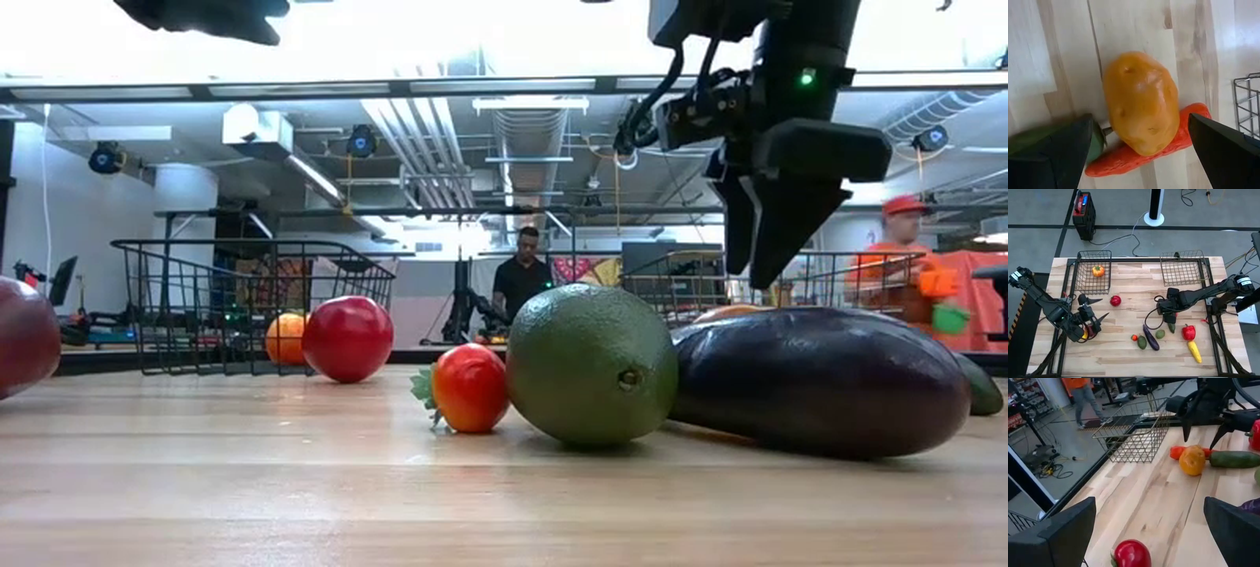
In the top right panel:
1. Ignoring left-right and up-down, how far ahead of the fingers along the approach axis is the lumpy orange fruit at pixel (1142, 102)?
25 millimetres
